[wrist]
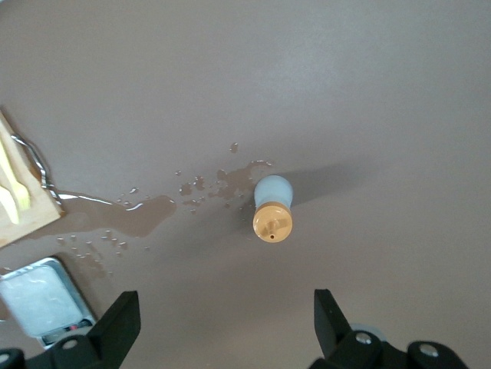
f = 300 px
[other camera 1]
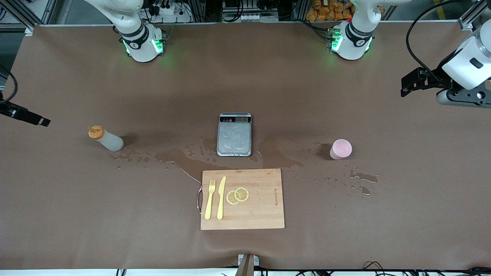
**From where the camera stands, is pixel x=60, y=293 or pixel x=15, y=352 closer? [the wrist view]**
pixel x=15, y=352

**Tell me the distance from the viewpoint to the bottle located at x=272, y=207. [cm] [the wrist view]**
39.7 centimeters

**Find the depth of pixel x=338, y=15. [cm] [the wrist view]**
47.0 centimeters

